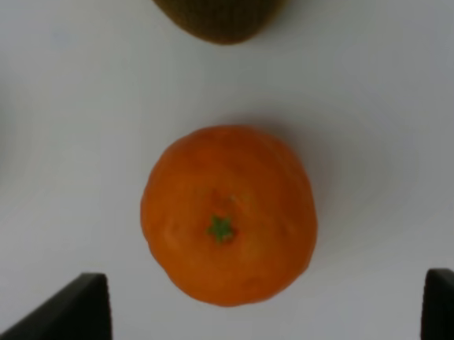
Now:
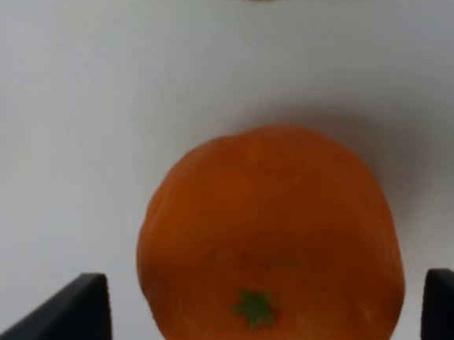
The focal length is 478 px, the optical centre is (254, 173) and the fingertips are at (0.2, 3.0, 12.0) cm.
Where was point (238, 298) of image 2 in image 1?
[209, 222]
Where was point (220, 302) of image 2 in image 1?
[198, 225]
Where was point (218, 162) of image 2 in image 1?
[198, 139]
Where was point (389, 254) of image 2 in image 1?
[307, 200]
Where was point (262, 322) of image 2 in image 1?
[225, 237]
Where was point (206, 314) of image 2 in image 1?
[188, 234]
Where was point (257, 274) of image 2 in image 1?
[222, 205]
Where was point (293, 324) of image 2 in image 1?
[245, 239]
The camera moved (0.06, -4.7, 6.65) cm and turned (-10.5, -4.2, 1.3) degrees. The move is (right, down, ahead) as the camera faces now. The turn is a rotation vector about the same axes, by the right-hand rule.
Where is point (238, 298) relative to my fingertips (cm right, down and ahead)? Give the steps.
In image 1: (209, 222)
Lens distortion: small
Corrected for the turn = (209, 222) rotated by (10.5, 4.2, -1.3) degrees = (244, 135)
Disparity in y = 135 - 298 = -163 px
Pixels from centre = 135 - 173 = -38 px
Depth = (focal length * move down - pixels from centre * move ahead) / disparity = (478 * (-4.7) - (-38) * 6.65) / (-163) = (-2246.6 - (-252.7)) / (-163) = -1993.9 / (-163) = 12.2 cm
Right of the camera = (x - centre x) * depth / focal length = (238 - 254) * 12.2 / 478 = -0.4 cm
Down from the camera = (y - centre y) * depth / focal length = (298 - 173) * 12.2 / 478 = 3.2 cm
Offset = (right, down, depth) - fingertips = (-0.4, 3.2, 12.2) - (0.2, 3.0, 12.0) = (-0.6, 0.2, 0.2) cm
Is that point where the fingertips would close? yes
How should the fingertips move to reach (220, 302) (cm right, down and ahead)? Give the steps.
In image 1: (198, 225)
Lens distortion: small
Corrected for the turn = (198, 225) rotated by (10.5, 4.2, -1.3) degrees = (234, 138)
Disparity in y = 138 - 302 = -164 px
Pixels from centre = 138 - 173 = -35 px
Depth = (focal length * move down - pixels from centre * move ahead) / disparity = (478 * (-4.7) - (-35) * 6.65) / (-164) = (-2246.6 - (-232.75)) / (-164) = -2013.85 / (-164) = 12.3 cm
Right of the camera = (x - centre x) * depth / focal length = (220 - 254) * 12.3 / 478 = -0.9 cm
Down from the camera = (y - centre y) * depth / focal length = (302 - 173) * 12.3 / 478 = 3.3 cm
Offset = (right, down, depth) - fingertips = (-0.9, 3.3, 12.3) - (0.2, 3.0, 12.0) = (-1.1, 0.3, 0.3) cm
Is that point where the fingertips would close? yes
